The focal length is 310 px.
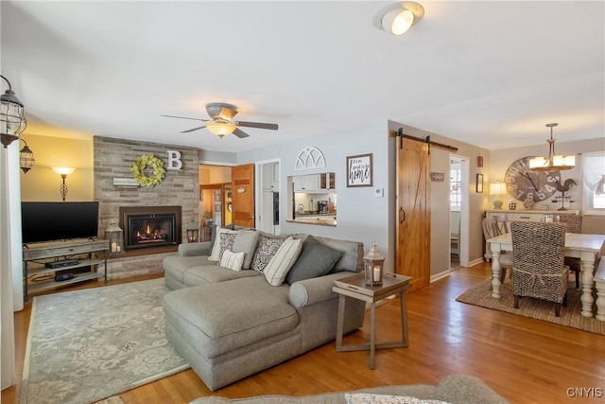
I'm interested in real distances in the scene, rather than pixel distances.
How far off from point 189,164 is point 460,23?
5283 mm

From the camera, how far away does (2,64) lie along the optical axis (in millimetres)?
2338

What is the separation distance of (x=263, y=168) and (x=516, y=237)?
14.4 feet

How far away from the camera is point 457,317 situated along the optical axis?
3381mm

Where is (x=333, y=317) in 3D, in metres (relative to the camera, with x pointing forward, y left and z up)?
(2.71, -0.27, -1.02)

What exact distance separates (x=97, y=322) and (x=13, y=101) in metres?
2.36

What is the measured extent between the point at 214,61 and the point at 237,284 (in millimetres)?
1891

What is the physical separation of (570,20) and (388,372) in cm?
256

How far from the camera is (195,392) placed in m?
2.08

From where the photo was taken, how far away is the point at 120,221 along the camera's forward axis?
5.32 metres

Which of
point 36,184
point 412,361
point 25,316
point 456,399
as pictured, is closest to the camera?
point 456,399

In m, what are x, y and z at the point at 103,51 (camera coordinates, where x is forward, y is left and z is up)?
(2.15, 1.39, 1.05)

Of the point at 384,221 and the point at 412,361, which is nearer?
the point at 412,361

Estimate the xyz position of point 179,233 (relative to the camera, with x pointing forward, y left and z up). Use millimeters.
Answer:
(5965, 2391, -605)

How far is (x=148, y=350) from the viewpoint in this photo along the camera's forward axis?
8.60 feet

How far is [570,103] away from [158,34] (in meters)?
4.07

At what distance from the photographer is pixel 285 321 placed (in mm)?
2336

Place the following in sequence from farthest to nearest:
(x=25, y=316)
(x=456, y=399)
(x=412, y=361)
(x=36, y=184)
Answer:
(x=36, y=184) → (x=25, y=316) → (x=412, y=361) → (x=456, y=399)

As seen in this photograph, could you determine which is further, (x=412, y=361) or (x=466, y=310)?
(x=466, y=310)

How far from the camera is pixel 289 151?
18.0 feet

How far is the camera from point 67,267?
4488mm

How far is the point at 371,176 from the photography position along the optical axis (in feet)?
13.6
